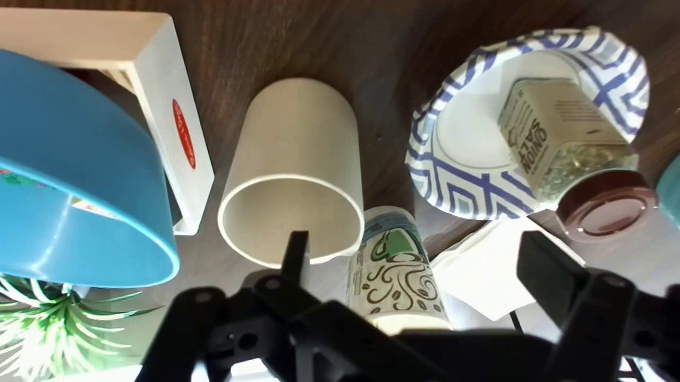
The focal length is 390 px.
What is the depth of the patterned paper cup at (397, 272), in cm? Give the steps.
True size ≈ 6.7 cm
Opposite edges: (347, 290), (428, 262)
Apparent size = √((428 − 347)² + (290 − 262)²) = 86 px
Depth = focal length × true size ÷ apparent size = 390 × 6.7 ÷ 86 = 30.4 cm
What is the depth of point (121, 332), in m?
1.01
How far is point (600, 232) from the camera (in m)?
0.21
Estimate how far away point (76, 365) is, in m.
1.09
